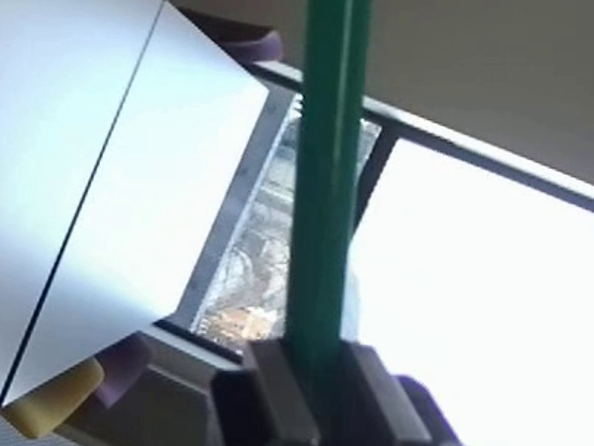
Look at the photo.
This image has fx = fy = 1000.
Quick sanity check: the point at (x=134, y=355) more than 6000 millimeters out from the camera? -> No
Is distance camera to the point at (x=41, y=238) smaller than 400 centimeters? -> Yes
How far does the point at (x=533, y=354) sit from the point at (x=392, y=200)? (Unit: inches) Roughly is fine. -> 29 inches
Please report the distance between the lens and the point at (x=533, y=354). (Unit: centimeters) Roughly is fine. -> 375 centimeters
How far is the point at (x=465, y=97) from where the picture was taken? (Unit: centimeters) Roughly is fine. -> 362 centimeters
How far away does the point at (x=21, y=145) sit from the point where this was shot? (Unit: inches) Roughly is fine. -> 51 inches
